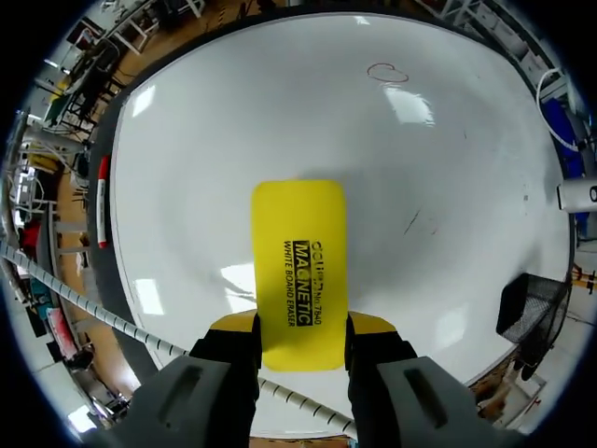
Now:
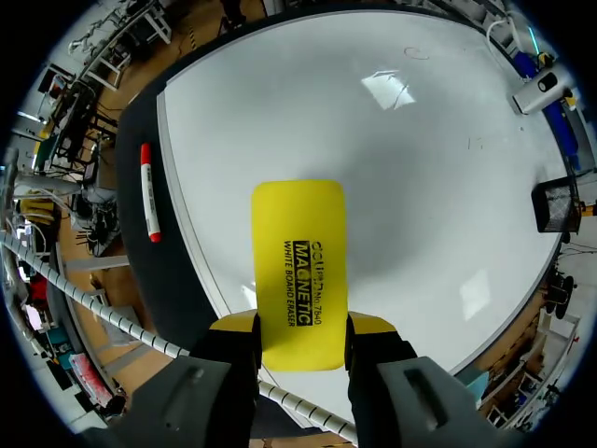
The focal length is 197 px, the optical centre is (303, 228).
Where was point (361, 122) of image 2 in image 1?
[246, 180]
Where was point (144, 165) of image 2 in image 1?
[100, 180]
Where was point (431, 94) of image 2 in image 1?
[377, 137]
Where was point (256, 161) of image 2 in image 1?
[155, 208]
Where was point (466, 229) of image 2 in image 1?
hidden
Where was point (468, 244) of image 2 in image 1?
hidden
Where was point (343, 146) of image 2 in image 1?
[218, 209]
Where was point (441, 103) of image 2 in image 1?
[390, 152]
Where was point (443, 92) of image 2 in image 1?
[403, 135]
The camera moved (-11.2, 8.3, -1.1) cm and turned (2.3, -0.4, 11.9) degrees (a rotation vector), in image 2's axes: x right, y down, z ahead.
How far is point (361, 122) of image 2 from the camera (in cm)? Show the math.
Match in image 1: (246, 180)
Lens distortion: too large to triangulate
Depth by eye ≈ 17.2 cm
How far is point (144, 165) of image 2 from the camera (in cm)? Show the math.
Match in image 1: (100, 180)
Lens distortion: too large to triangulate
Depth by eye ≈ 19.0 cm
